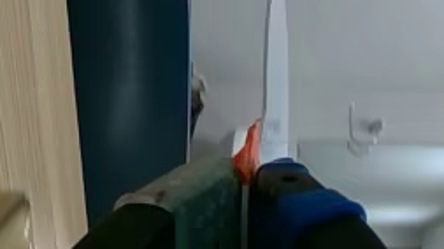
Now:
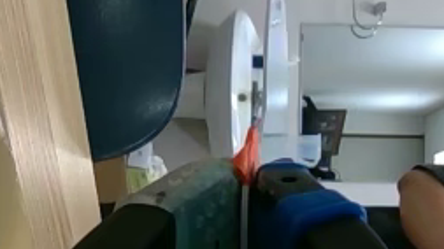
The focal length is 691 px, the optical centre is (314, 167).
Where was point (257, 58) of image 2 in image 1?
hidden
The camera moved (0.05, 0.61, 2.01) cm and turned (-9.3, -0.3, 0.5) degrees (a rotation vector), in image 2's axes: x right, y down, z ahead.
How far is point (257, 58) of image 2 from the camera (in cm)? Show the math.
Match in image 1: hidden, so can't triangulate
Depth by eye ≈ 251.7 cm
